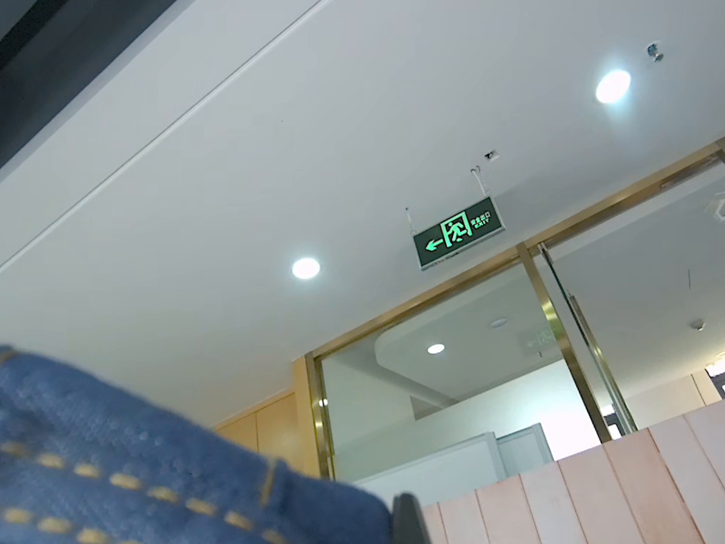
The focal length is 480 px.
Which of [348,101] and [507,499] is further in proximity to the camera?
[348,101]

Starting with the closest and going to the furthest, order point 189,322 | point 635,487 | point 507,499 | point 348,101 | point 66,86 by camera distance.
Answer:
point 635,487, point 507,499, point 348,101, point 66,86, point 189,322

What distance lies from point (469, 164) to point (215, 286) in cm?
119.0

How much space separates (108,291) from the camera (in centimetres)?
204.0

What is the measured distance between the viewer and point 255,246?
2002 millimetres

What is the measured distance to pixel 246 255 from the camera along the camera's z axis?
2030 millimetres

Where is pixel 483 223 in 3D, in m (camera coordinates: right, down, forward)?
(0.507, -0.192, 1.988)

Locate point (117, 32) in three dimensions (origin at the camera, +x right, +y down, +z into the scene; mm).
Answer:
(-827, -757, 1636)

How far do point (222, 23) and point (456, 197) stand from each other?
108.7cm

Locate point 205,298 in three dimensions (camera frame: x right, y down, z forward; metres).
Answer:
(-0.696, 0.105, 2.186)

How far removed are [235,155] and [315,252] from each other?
0.577 meters

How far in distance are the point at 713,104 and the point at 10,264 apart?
2801mm

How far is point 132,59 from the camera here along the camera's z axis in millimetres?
1357

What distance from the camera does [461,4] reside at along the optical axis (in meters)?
1.372

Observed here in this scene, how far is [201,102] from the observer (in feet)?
4.863

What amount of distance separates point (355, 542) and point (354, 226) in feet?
6.406

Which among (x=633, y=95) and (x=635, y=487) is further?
(x=633, y=95)

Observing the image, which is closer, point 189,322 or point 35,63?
point 35,63

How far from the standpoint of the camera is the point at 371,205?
1.941 m

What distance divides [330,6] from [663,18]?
111.9 centimetres

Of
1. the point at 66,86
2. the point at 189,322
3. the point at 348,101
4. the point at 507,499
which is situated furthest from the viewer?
the point at 189,322

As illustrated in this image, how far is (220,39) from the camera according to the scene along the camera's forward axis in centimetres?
135.2

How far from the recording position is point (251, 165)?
169.2cm
